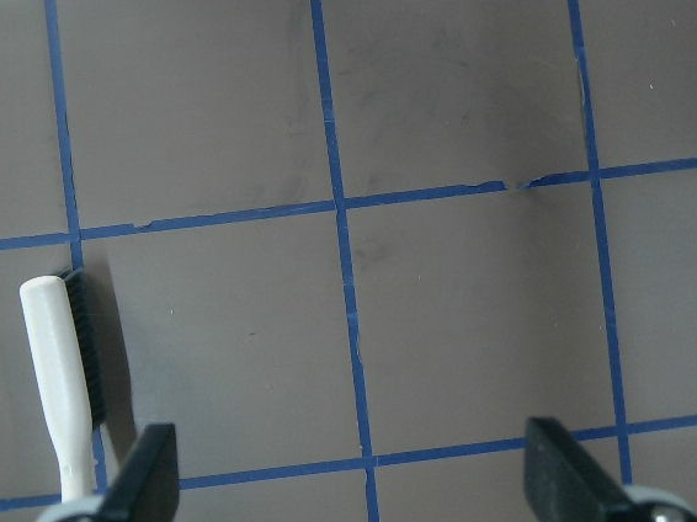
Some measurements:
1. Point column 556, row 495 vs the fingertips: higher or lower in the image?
lower
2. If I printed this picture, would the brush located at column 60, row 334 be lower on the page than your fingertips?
no
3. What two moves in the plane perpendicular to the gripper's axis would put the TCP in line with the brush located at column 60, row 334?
left 8.5 in / down 2.3 in
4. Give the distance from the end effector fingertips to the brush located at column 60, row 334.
about 14.9 in
